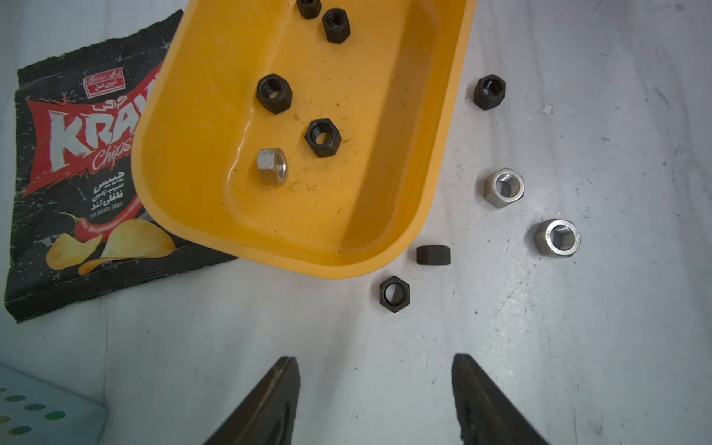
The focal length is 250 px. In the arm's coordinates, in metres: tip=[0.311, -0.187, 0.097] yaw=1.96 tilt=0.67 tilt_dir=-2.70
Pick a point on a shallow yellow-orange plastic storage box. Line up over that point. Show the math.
Shallow yellow-orange plastic storage box: pixel (332, 224)
Going straight down, the gripper lands at: (370, 324)
Error right in the image ≈ -0.027 m
Error up in the image ≈ 0.065 m
Image right, in the arm's axes = (cos(yaw), sin(yaw)) = (cos(1.96), sin(1.96)) = (-0.379, 0.925)
Image up, in the arm's axes = (-sin(yaw), cos(yaw)) = (-0.925, -0.379)
Move = error right · image right + error up · image up = -0.027 · (-0.379, 0.925) + 0.065 · (-0.925, -0.379) = (-0.050, -0.050) m
Goal = tip + move = (0.311, -0.187) + (-0.050, -0.050) = (0.261, -0.237) m
Length of the move = √((-0.050)² + (-0.050)²) = 0.071 m
Lined up before the move (within 0.02 m)? 0.071 ≥ 0.02, so no
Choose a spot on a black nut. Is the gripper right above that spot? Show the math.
Black nut: pixel (273, 87)
Going straight down, the gripper lands at: (370, 324)
Error right in the image ≈ -0.074 m
Error up in the image ≈ 0.167 m
Image right, in the arm's axes = (cos(yaw), sin(yaw)) = (cos(1.96), sin(1.96)) = (-0.379, 0.925)
Image up, in the arm's axes = (-sin(yaw), cos(yaw)) = (-0.925, -0.379)
Move = error right · image right + error up · image up = -0.074 · (-0.379, 0.925) + 0.167 · (-0.925, -0.379) = (-0.126, -0.132) m
Goal = tip + move = (0.311, -0.187) + (-0.126, -0.132) = (0.185, -0.319) m
Length of the move = √((-0.126)² + (-0.132)²) = 0.182 m
Lined up (within 0.02 m)? 0.182 ≥ 0.02, so no
